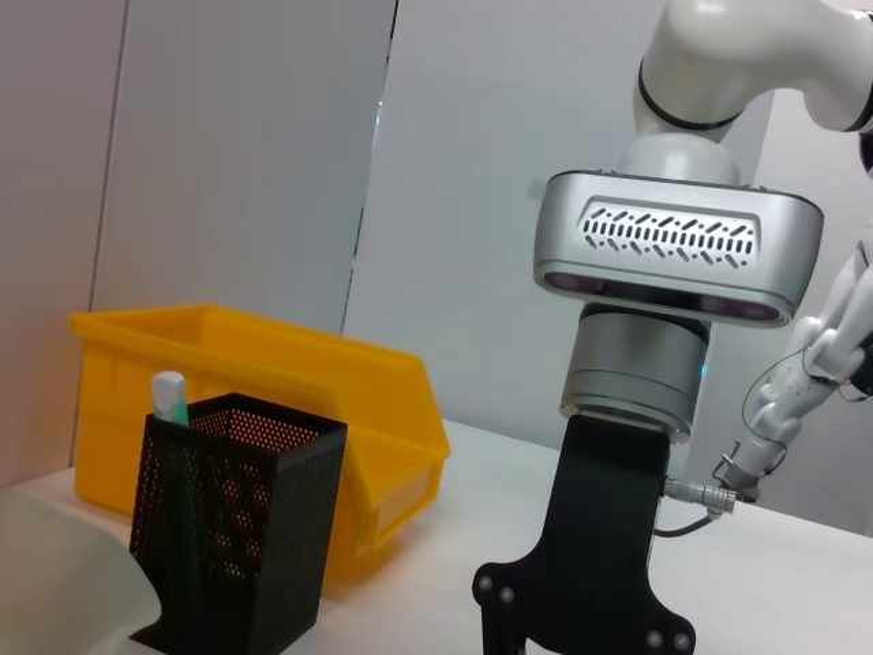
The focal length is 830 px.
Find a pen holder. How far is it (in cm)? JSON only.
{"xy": [238, 487], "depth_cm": 36.7}
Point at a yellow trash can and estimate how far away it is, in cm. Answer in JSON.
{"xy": [362, 385], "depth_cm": 58.6}
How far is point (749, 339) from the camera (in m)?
2.447
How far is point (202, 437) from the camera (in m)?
0.371
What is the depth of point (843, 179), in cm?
232.0
